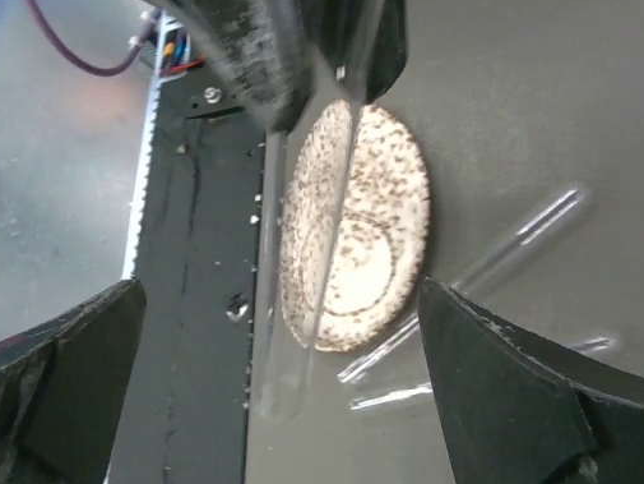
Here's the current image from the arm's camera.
i need the depth for the surface at (361, 46)
[centimeters] Round it.

It's roughly 9 centimetres from the lens.

So which is further, the surface at (591, 377) or the surface at (477, 78)?

The more distant is the surface at (477, 78).

Could you work out the distance between the surface at (137, 479) and the surface at (566, 353)? [centimeters] Round it.

Straight line: 35 centimetres.

Give an estimate of the distance between the surface at (4, 439) and the surface at (477, 78). [centimeters] Round it.

~33 centimetres

Straight-line distance, the surface at (262, 381) to the surface at (361, 46)? [centimeters] Round it.

Around 28 centimetres.

